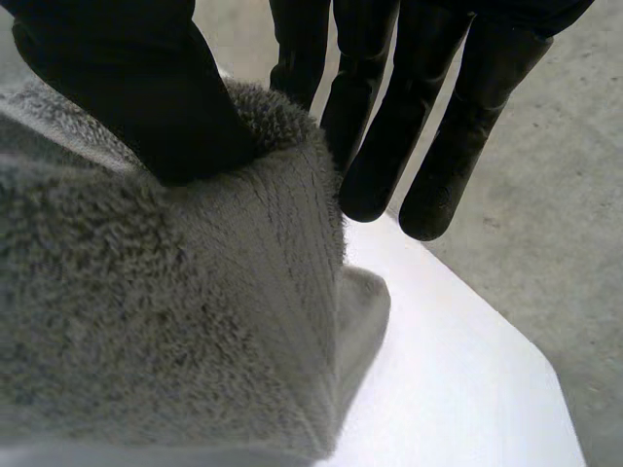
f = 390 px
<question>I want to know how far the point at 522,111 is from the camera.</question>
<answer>Approximately 59.4 centimeters.</answer>
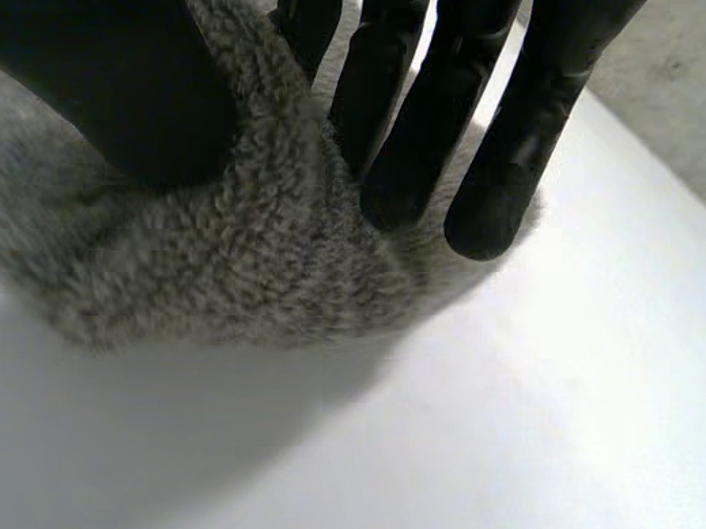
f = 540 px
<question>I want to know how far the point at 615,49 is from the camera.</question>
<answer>Approximately 62.6 centimeters.</answer>
